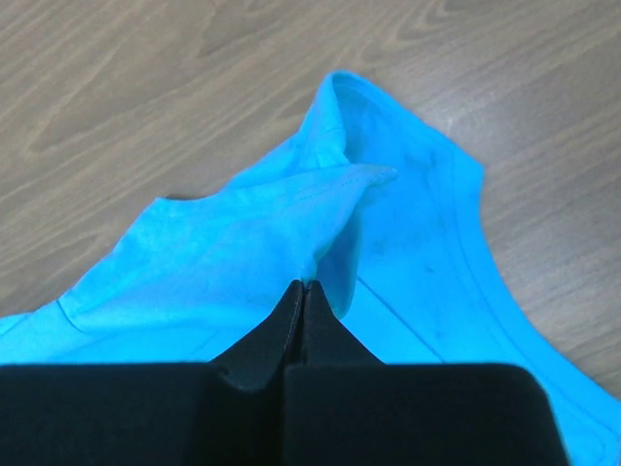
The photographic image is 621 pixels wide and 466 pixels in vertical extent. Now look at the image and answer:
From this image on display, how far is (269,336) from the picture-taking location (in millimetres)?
96

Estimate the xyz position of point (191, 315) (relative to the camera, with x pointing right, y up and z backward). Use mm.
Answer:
(-71, -50, -257)

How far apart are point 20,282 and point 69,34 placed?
0.559ft

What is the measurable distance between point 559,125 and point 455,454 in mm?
241

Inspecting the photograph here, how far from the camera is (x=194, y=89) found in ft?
0.856

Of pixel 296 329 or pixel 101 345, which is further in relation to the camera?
pixel 101 345

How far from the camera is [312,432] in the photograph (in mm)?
31

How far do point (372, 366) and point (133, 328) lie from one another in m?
0.268

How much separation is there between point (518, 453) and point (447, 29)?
0.803ft

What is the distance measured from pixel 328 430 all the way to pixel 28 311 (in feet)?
1.103

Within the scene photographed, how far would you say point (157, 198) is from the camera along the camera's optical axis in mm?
267

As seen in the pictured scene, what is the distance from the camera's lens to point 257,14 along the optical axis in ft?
0.818

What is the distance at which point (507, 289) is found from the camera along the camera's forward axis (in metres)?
0.235

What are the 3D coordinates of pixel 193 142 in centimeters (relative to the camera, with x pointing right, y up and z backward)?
(-7.2, 5.6, -26.4)

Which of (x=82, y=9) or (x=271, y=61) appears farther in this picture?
(x=82, y=9)

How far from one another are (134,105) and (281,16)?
0.349 ft

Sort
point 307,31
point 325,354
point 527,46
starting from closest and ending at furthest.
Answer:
point 325,354
point 527,46
point 307,31

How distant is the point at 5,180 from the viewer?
0.293m

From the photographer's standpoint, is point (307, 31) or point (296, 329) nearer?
point (296, 329)

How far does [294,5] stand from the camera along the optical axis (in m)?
0.245

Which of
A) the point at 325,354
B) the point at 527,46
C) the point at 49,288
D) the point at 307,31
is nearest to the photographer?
the point at 325,354

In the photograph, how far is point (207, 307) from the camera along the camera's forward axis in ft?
0.832

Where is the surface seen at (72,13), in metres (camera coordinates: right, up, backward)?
(-0.152, 0.140, -0.273)
